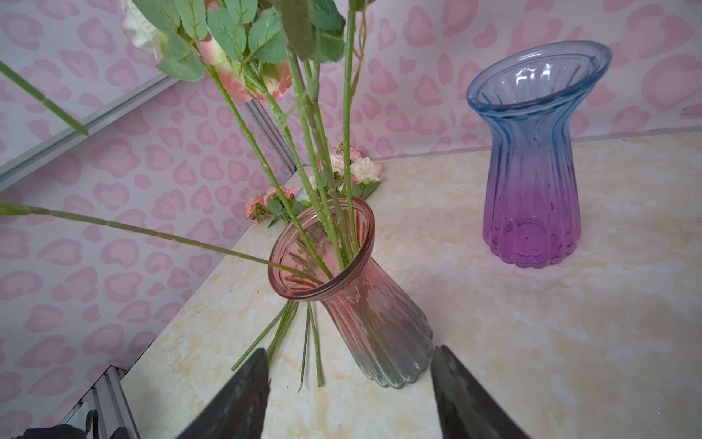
Where would you grab the thick green stem near <210, 70>, its right or left side, to pull it in toward the middle of the image?
A: right B: left
A
If this photo were printed on thin paper and viewed from the back against a light, which side would the thick green stem near <210, 70> be on, right or left?
A: right B: left
A
Holding the gripper still, which way must the vase near <515, 92> be shifted, right or left as the camera sees it, to end up at the gripper?
A: right B: left
B
